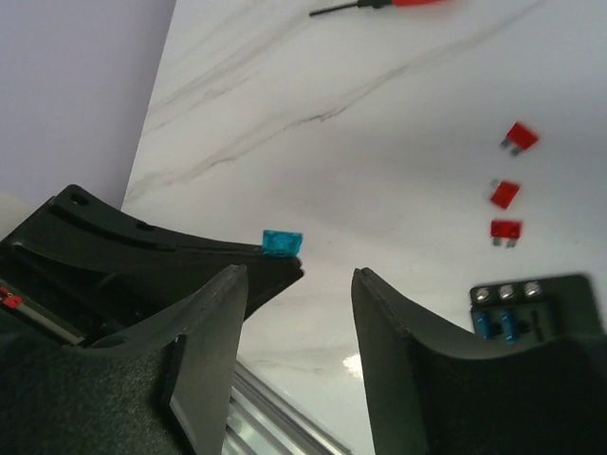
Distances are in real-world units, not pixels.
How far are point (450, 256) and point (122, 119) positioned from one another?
1.931 ft

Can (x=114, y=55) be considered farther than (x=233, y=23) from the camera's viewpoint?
Yes

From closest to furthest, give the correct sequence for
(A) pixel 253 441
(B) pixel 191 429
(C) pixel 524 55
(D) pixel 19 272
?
(B) pixel 191 429 → (D) pixel 19 272 → (C) pixel 524 55 → (A) pixel 253 441

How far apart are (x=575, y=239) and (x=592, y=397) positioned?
246 millimetres

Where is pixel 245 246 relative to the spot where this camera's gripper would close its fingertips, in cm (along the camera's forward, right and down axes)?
(4.1, -2.5, -0.9)

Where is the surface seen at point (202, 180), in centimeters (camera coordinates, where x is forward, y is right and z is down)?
(49.3, -13.7, -6.5)

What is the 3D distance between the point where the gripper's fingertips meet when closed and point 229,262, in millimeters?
46

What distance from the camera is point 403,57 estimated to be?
0.324 metres

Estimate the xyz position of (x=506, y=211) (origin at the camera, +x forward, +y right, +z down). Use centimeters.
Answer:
(25.9, 14.0, -1.3)

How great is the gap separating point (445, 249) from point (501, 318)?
6.6 centimetres

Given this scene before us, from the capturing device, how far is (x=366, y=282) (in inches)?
4.84

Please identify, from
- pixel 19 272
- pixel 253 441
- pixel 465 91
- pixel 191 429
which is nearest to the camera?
pixel 191 429

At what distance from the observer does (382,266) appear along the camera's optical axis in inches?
12.34

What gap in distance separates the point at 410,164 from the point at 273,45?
241 mm

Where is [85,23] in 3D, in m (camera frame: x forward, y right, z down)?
(0.560, -0.335, -0.314)

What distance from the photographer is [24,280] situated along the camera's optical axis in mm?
151

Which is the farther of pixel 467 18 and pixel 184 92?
pixel 184 92

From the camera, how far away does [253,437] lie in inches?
15.00

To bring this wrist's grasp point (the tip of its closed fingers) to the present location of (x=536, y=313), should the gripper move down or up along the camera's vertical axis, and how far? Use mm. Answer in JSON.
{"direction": "down", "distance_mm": 33}

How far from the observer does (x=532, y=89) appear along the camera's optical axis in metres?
0.257

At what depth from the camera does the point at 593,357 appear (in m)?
0.033

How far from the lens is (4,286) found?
0.479 ft

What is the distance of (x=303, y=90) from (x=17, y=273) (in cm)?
31.7

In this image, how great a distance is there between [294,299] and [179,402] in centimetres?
30.2

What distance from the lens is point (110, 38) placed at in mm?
587

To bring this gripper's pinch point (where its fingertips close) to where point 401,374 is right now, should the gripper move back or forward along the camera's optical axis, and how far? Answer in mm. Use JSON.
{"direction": "back", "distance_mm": 70}

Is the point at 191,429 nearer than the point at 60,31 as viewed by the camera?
Yes
